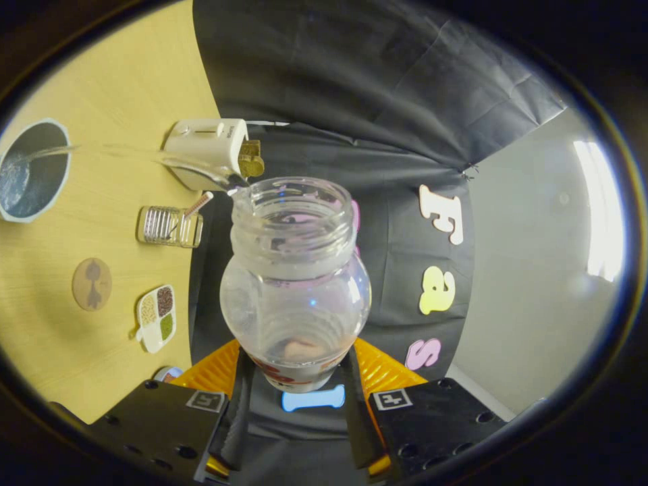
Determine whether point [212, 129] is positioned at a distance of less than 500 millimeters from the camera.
Yes
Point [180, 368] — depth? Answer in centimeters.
~40.4 centimeters
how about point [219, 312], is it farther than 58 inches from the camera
No
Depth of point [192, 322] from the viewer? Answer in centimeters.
~63.5 centimeters
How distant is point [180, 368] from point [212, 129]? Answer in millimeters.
~673 millimeters
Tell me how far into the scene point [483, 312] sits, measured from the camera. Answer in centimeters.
~98.8 centimeters
